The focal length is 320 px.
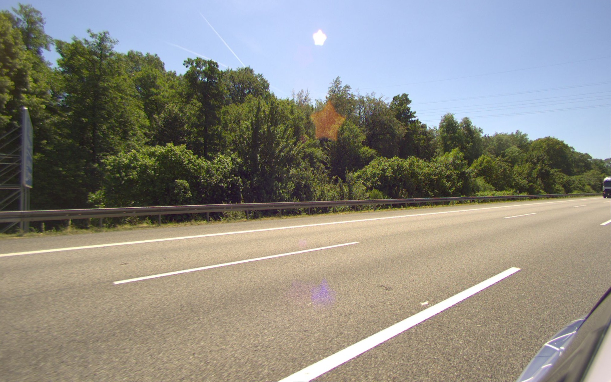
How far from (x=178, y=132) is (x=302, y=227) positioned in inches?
1114

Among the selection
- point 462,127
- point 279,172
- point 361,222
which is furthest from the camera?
point 462,127

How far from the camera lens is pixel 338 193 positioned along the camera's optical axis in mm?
26149

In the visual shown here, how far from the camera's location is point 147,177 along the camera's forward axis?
16.4 m

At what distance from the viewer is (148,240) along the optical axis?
8.69 metres

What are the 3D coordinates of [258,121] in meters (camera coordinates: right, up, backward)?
(-2.91, 4.27, -21.33)

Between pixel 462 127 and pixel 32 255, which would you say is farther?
pixel 462 127

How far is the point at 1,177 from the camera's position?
1171cm

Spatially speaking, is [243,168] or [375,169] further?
[375,169]

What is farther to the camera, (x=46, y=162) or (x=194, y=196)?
(x=46, y=162)

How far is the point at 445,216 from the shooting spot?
1579 cm

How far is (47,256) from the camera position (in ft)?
22.1

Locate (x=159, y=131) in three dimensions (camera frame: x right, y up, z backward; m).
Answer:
(-16.00, 6.06, -35.63)

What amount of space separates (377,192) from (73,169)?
2517 centimetres

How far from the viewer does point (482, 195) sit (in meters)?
32.4

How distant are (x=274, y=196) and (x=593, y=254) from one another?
15010mm

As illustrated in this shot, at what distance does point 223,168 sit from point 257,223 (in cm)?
726

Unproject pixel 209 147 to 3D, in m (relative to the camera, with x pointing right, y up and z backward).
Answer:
(-10.34, 4.33, -35.64)

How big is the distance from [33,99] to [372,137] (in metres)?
50.1

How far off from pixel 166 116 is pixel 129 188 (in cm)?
2116

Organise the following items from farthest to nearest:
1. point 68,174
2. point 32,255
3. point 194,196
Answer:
1. point 68,174
2. point 194,196
3. point 32,255

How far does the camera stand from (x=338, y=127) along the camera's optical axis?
51.9 m

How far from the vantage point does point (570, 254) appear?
22.9 ft
